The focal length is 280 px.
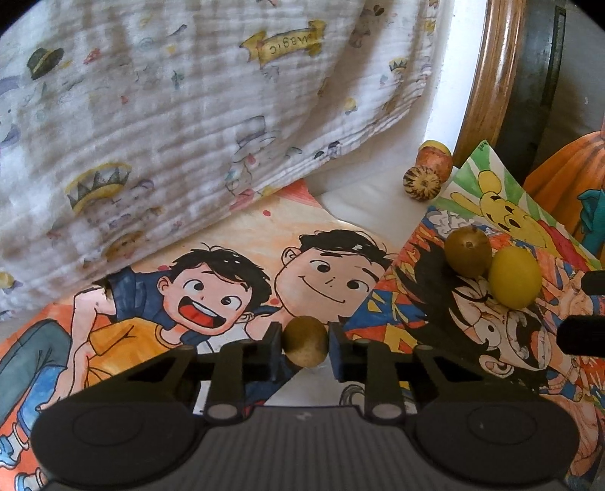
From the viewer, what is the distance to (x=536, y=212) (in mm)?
391

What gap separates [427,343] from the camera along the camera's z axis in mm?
178

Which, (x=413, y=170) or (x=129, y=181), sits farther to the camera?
(x=413, y=170)

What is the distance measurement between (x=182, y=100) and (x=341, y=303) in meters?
0.165

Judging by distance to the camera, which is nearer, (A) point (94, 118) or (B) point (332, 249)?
(A) point (94, 118)

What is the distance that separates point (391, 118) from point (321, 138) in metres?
0.129

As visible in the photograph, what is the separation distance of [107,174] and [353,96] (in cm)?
22.7

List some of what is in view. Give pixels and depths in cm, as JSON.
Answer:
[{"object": "yellow-green fruit", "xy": [514, 277], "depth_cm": 19.4}, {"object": "small brown-green round fruit", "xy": [305, 341], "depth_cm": 13.6}, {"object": "spiky-haired character drawing", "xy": [473, 321], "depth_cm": 19.7}, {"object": "brownish-green fruit", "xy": [468, 252], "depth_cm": 22.3}, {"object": "printed white cloth", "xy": [189, 113], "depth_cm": 12.7}]

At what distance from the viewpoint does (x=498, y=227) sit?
33.5 centimetres

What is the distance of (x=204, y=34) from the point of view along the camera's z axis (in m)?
0.102

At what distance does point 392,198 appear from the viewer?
1.123ft

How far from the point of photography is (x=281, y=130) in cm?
18.8

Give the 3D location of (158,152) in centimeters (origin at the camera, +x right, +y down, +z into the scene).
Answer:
(-7.8, -5.9, 12.6)

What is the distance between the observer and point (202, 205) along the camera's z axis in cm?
17.5

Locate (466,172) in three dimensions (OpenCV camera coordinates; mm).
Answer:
(281, -158, 412)

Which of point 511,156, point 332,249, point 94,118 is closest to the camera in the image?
point 94,118

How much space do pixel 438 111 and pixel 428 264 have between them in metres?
0.382

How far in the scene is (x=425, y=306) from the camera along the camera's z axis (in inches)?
8.07
